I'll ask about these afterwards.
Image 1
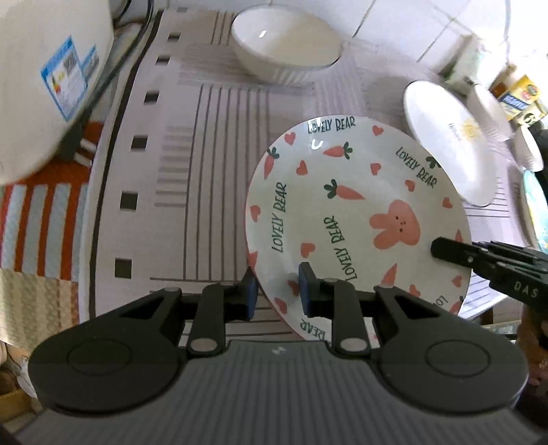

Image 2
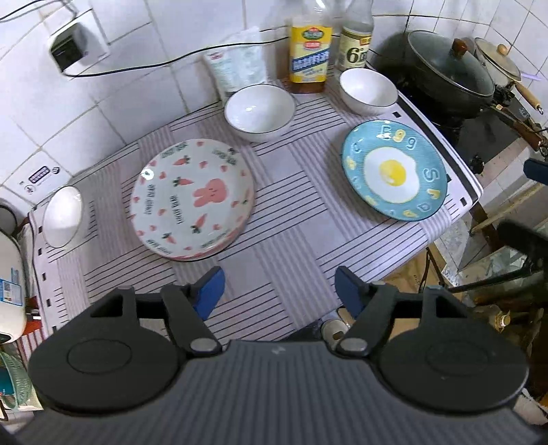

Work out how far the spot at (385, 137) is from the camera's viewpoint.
Depth: 0.428 m.
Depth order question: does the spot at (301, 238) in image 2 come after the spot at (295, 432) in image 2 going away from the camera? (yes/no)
yes
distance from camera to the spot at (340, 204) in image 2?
The camera is 0.392 m from the spot at (340, 204) in image 2.
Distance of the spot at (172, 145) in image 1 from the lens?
0.208 m.
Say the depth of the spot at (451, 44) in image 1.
0.308 m from the camera.
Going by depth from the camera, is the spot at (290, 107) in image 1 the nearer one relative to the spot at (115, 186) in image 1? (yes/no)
no
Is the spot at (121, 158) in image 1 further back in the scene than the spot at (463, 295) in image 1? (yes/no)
yes
